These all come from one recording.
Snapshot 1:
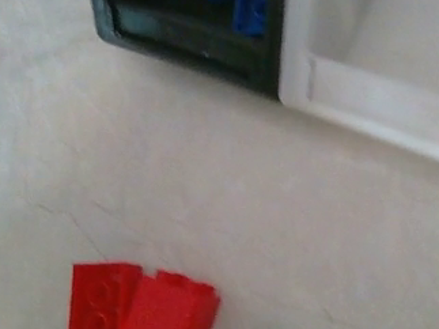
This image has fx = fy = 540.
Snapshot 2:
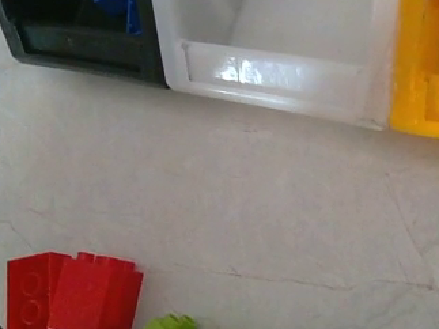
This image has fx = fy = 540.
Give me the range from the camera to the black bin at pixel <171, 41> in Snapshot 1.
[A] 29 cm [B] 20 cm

A

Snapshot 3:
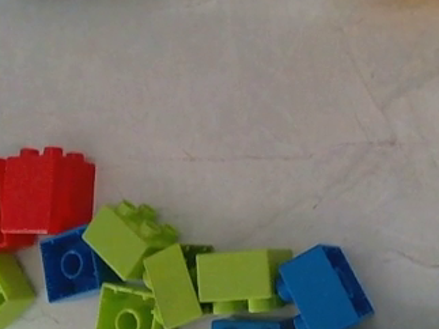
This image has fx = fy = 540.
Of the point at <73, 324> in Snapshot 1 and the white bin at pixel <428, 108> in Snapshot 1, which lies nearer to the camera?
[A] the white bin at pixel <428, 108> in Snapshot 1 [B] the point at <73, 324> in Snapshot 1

A

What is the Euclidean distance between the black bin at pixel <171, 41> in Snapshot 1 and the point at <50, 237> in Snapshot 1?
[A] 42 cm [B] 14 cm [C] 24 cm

B

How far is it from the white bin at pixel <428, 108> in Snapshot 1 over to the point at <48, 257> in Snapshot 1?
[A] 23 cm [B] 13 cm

A

